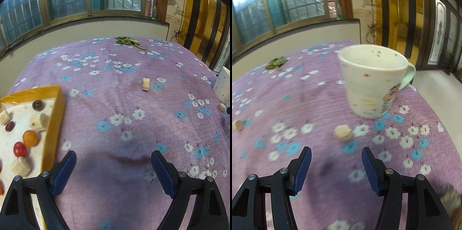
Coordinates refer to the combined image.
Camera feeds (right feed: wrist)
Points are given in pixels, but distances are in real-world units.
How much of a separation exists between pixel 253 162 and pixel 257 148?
2.9 cm

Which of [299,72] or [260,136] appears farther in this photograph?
[299,72]

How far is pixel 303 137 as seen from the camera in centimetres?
17.7

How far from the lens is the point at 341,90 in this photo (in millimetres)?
247

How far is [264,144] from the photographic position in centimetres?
16.6

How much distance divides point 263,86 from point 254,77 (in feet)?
0.570

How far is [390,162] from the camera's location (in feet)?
0.477

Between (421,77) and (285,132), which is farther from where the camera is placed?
(421,77)

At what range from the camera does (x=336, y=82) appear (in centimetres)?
26.7

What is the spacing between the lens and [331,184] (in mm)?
130

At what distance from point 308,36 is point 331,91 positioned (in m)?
1.055

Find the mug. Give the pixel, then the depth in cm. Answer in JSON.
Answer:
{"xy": [373, 83], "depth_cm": 13.0}

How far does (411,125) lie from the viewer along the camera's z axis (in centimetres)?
18.1

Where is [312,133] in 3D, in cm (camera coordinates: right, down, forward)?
(-5.8, 3.1, 18.2)

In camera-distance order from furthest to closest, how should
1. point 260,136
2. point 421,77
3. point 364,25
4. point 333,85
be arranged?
point 421,77, point 364,25, point 333,85, point 260,136

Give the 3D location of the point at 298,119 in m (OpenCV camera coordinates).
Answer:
(-0.093, 0.008, 0.202)

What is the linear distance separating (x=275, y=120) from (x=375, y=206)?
0.237 m

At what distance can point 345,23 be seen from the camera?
0.913m
